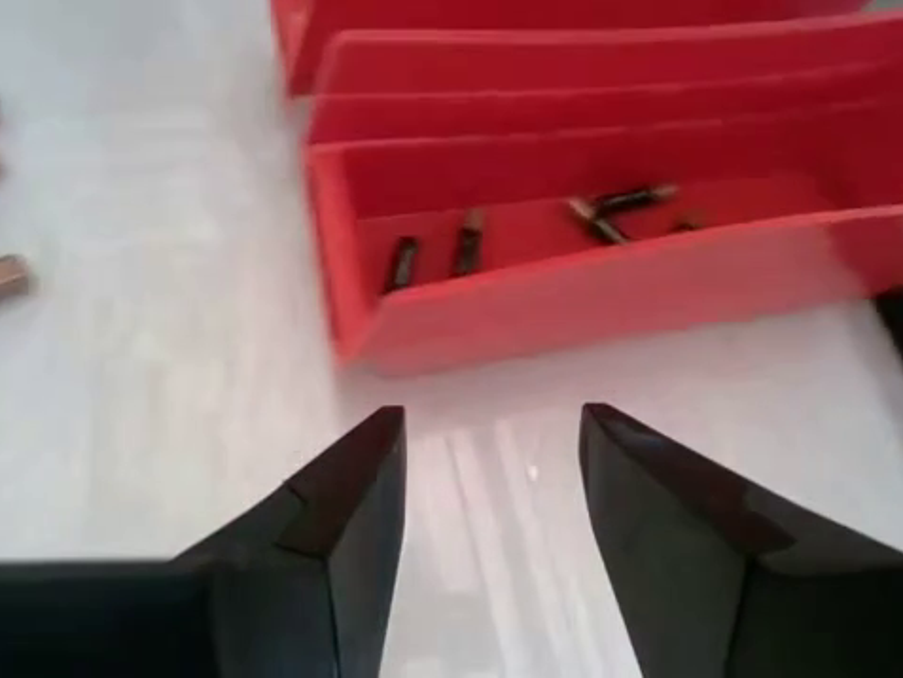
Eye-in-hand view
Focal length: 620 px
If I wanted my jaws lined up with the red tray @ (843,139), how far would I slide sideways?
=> Right 20.1 cm
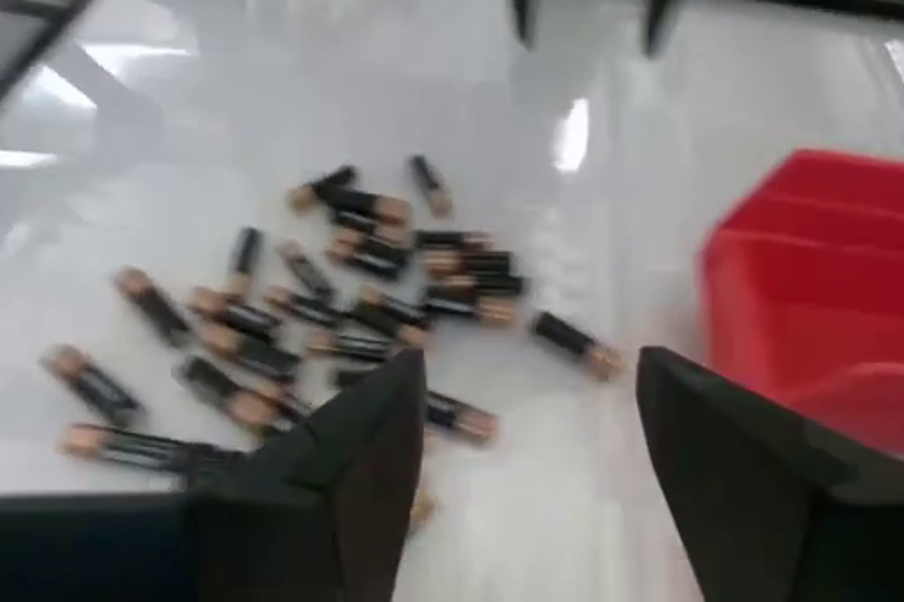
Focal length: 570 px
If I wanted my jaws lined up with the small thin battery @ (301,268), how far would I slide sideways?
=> Left 10.4 cm
